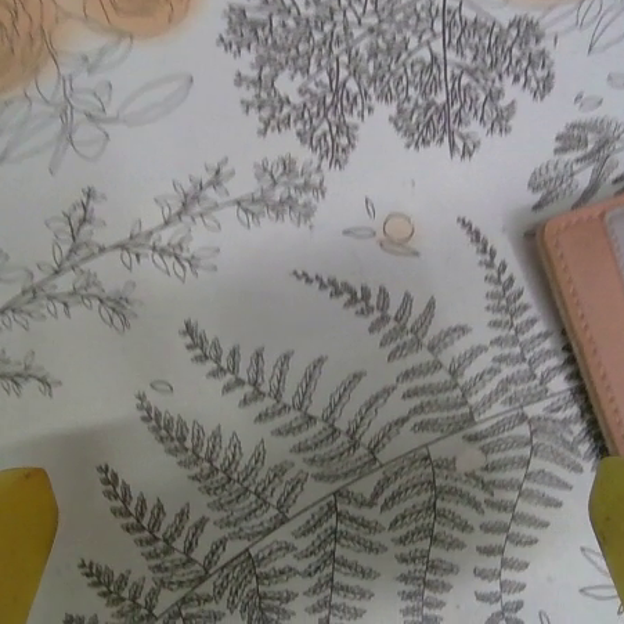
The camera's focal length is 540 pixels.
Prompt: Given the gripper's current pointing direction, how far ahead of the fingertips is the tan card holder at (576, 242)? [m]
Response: 0.050 m.

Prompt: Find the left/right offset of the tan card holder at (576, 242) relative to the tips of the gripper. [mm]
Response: 61 mm to the right.

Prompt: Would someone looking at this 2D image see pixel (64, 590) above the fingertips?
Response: No.

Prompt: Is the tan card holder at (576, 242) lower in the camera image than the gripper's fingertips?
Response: No.

